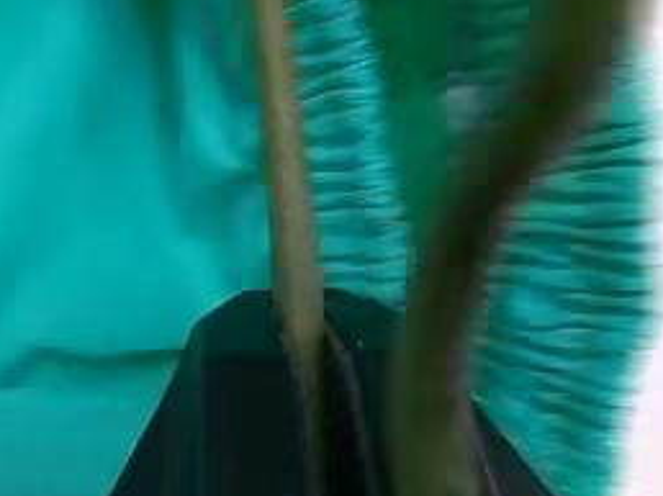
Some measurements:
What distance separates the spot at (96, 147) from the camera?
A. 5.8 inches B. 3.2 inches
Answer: A
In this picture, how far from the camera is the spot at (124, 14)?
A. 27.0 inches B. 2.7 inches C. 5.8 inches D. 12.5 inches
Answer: C
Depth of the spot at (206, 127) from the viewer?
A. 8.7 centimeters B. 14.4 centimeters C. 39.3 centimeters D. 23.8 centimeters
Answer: B
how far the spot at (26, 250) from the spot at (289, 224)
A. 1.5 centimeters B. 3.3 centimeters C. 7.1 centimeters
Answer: C
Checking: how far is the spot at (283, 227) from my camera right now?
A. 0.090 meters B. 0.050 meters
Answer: A
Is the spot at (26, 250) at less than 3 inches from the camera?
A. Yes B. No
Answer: B
